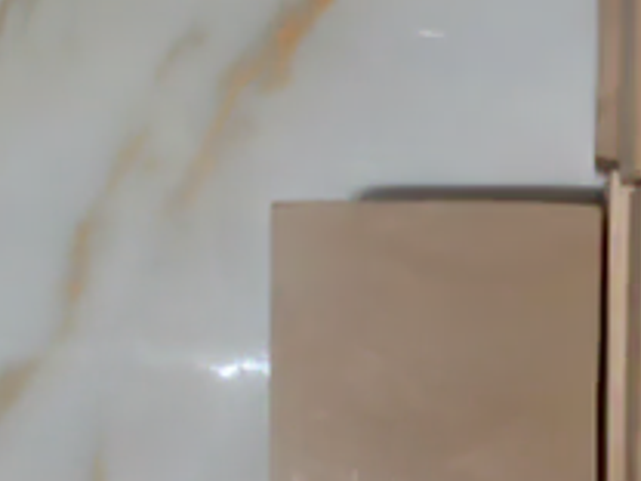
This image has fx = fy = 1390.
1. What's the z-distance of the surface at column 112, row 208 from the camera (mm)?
311mm
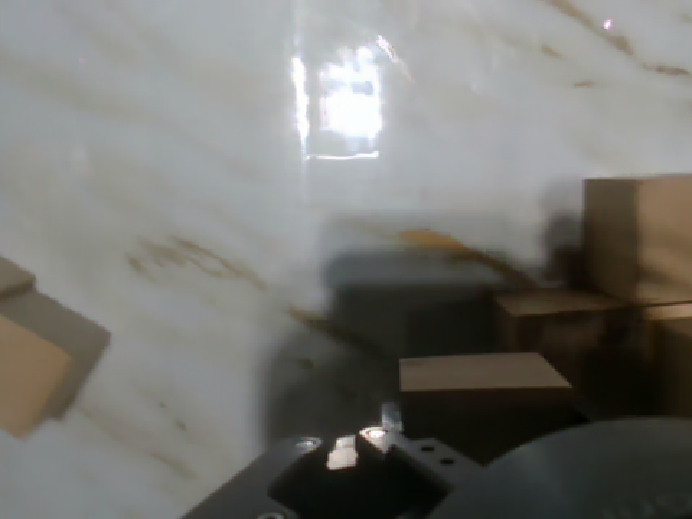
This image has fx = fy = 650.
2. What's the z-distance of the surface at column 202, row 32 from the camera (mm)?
338mm
